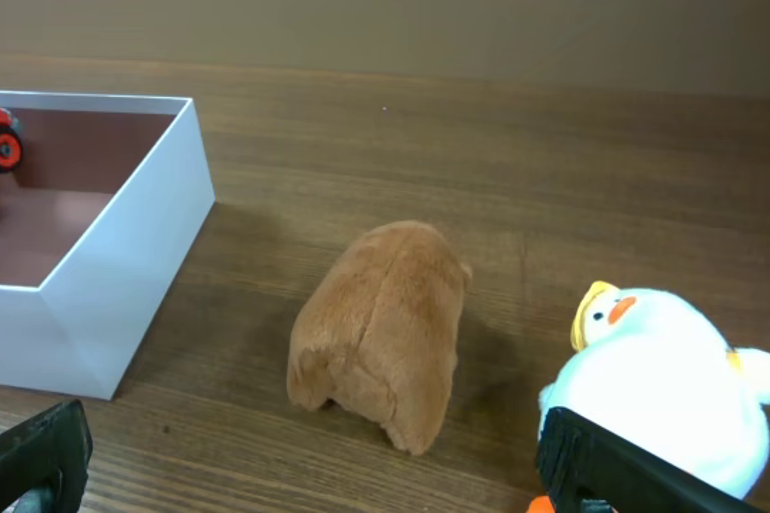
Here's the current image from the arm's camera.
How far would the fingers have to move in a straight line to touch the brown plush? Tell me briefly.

103 mm from the fingertips.

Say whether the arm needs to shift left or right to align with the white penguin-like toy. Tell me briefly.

For the white penguin-like toy, it's right.

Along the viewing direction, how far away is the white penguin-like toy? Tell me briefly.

The white penguin-like toy sits about 170 mm away.

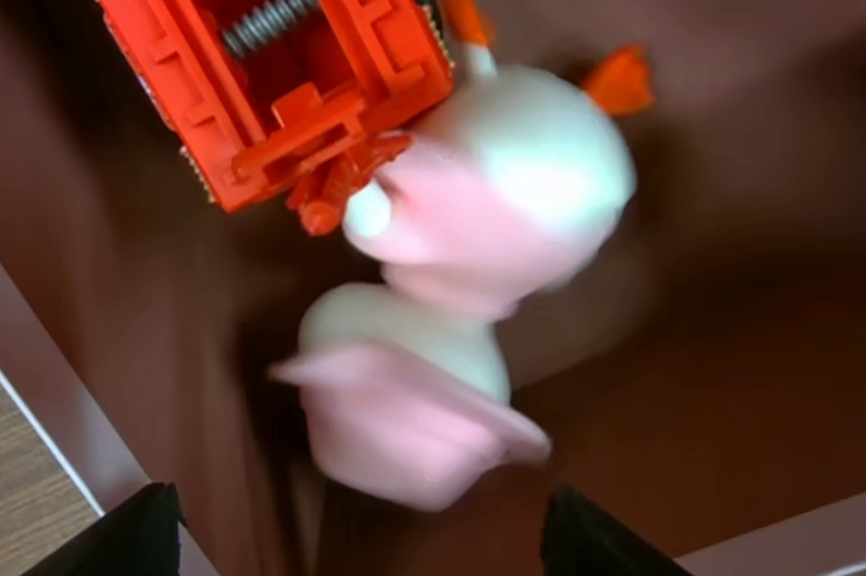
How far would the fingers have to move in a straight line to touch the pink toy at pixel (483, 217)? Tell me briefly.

62 mm from the fingertips.

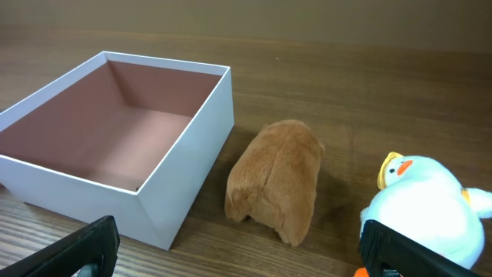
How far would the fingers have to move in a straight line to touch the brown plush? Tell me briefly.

103 mm from the fingertips.

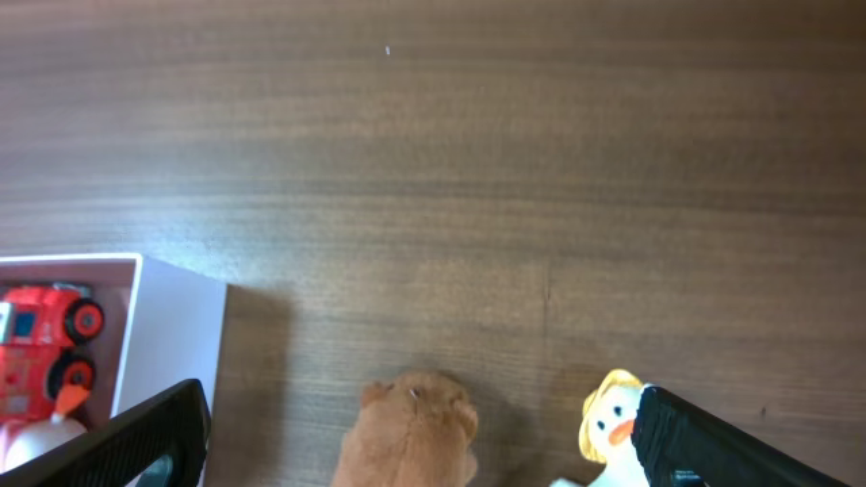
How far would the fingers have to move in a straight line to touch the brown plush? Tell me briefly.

145 mm from the fingertips.

